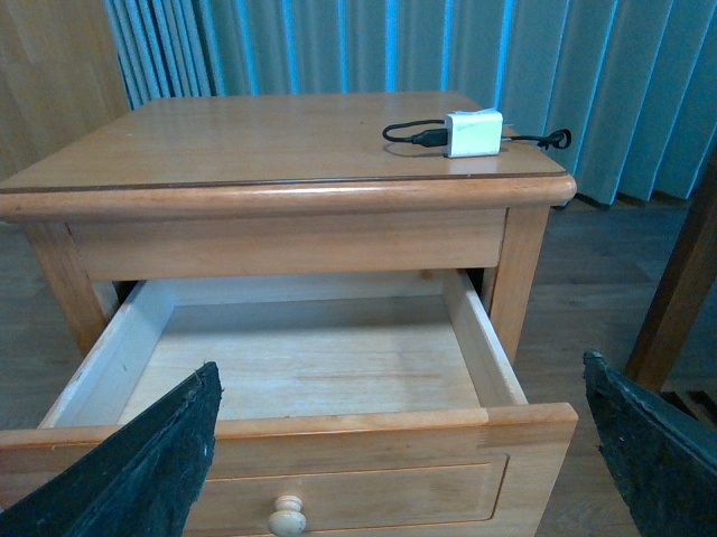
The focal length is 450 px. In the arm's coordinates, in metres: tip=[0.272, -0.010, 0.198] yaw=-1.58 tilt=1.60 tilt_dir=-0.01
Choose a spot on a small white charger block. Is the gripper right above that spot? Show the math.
Small white charger block: pixel (474, 132)
Spot straight below the gripper: below the image
Error right in the image ≈ 0.094 m
Error up in the image ≈ 0.337 m
Image right, in the arm's axes = (cos(yaw), sin(yaw)) = (cos(-1.58), sin(-1.58)) = (-0.009, -1.000)
Image up, in the arm's axes = (-sin(yaw), cos(yaw)) = (1.000, -0.009)
Move = error right * image right + error up * image up = 0.094 * (-0.009, -1.000) + 0.337 * (1.000, -0.009) = (0.336, -0.097) m
Goal = tip + move = (0.272, -0.010) + (0.336, -0.097) = (0.608, -0.107) m
Distance to move = sqrt(0.336^2 + (-0.097)^2) = 0.350 m
Lined up (within 0.02 m)? 0.350 >= 0.02, so no
